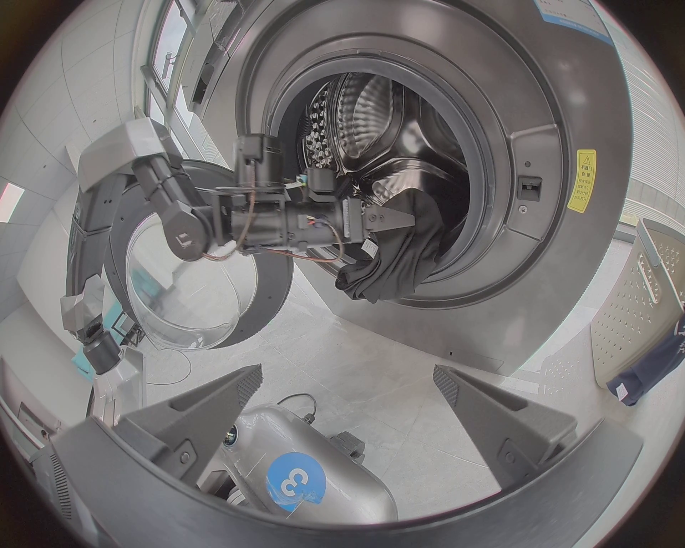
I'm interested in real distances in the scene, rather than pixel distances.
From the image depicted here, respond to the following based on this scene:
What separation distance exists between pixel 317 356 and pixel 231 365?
0.470m

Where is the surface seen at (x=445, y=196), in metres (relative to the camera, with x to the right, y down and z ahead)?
(0.264, -0.198, 0.420)

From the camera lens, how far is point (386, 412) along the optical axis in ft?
1.341

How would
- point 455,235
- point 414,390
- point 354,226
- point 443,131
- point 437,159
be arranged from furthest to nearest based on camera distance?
point 414,390 → point 437,159 → point 443,131 → point 455,235 → point 354,226

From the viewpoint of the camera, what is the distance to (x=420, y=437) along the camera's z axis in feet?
1.092

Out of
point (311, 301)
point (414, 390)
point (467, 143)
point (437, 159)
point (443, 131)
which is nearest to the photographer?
point (467, 143)

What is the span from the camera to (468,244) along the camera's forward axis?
0.612 ft

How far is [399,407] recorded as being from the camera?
1.337 feet

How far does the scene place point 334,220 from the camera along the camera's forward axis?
0.190m

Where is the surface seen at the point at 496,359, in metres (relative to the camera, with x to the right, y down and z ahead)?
(0.326, 0.182, 0.301)

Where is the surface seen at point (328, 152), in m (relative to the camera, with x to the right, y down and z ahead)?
(-0.044, -0.363, 0.496)

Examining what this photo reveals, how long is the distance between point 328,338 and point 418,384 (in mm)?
342

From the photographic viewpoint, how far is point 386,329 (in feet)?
1.700

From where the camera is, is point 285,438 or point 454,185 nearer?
point 285,438

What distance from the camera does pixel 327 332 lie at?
672 mm

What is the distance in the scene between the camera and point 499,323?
232mm

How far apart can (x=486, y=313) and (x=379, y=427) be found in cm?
38.7

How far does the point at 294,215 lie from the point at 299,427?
0.358 meters

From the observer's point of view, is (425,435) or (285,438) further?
(425,435)

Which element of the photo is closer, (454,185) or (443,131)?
(443,131)

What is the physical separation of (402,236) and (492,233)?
3.93 inches

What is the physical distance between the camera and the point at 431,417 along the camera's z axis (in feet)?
1.167

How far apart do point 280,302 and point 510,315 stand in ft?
1.497
